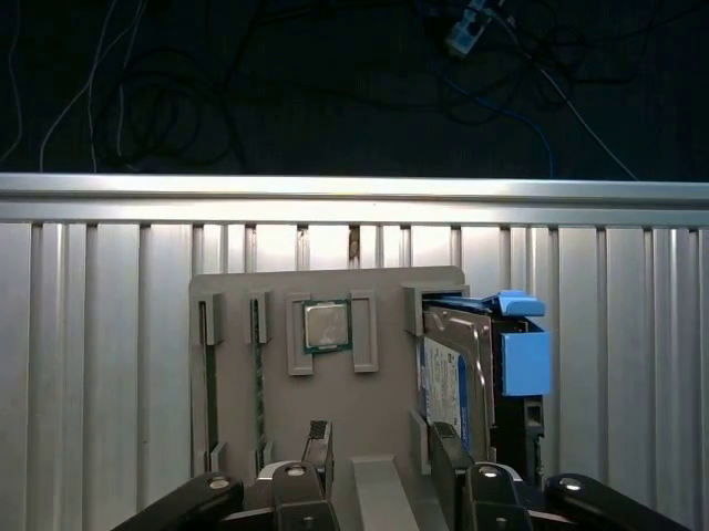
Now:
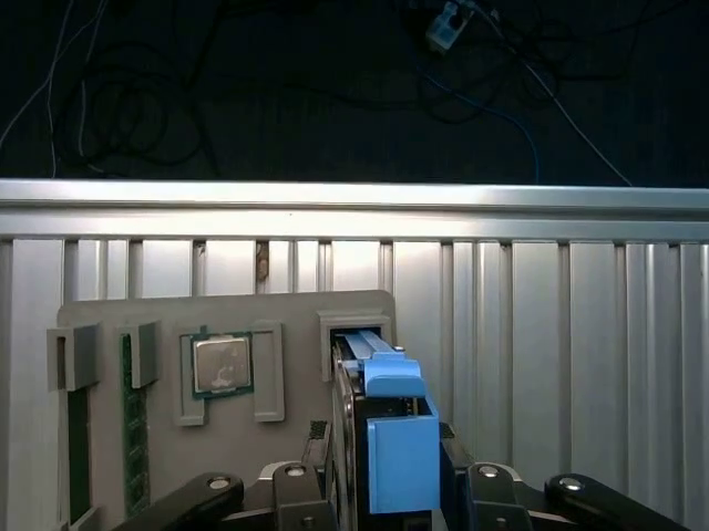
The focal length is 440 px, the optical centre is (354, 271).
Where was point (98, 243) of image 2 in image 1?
[219, 227]
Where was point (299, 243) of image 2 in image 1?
[384, 228]
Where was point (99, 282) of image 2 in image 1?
[220, 259]
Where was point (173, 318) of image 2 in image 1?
[284, 288]
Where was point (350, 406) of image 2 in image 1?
[487, 327]
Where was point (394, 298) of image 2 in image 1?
[464, 273]
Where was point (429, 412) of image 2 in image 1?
[540, 330]
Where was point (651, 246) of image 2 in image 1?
[674, 230]
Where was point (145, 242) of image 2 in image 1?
[258, 227]
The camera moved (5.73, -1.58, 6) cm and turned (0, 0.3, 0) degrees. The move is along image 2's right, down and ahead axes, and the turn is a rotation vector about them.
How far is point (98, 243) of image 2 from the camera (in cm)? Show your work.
Same point in image 1: (219, 227)
Lens distortion: small
Without the rotation = (219, 227) rotated by (0, -0.3, 0) degrees = (216, 227)
Shift in x = 216 − 98 = 118 px
Pixels from centre = 216 − 354 = -138 px
Depth = (focal length × move right − pixels from centre × move ahead) / shift = (440 × 5.73 − (-138) × 6) / 118 = (2521.2 − (-828)) / 118 = 3349.2 / 118 = 28.4 cm
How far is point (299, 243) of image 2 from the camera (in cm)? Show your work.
Same point in image 1: (384, 228)
Lens distortion: small
Without the rotation = (384, 228) rotated by (0, -0.3, 0) degrees = (382, 228)
Shift in x = 382 − 299 = 83 px
Pixels from centre = 382 − 354 = 28 px
Depth = (focal length × move right − pixels from centre × move ahead) / shift = (440 × 5.73 − 28 × 6) / 83 = (2521.2 − 168) / 83 = 2353.2 / 83 = 28.4 cm
